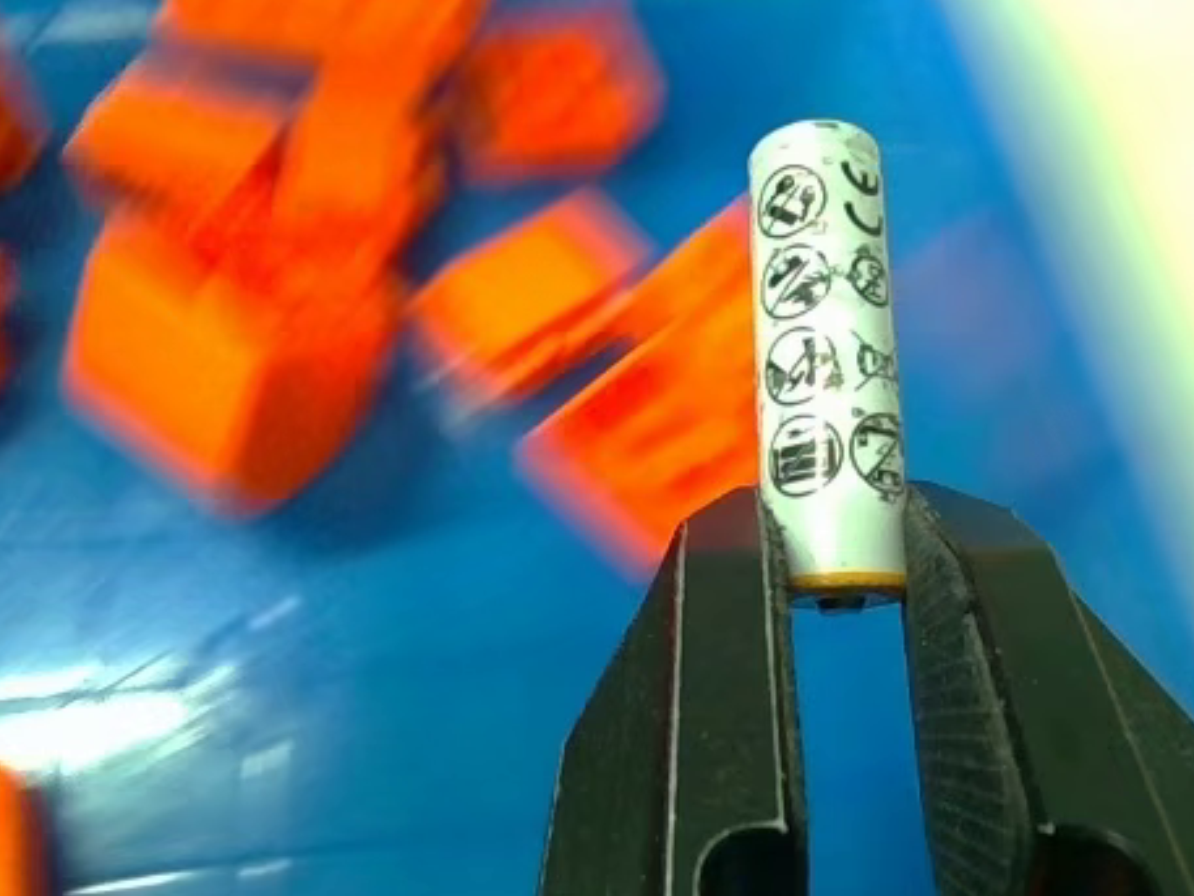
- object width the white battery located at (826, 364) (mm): 14
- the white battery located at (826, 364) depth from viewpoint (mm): 100
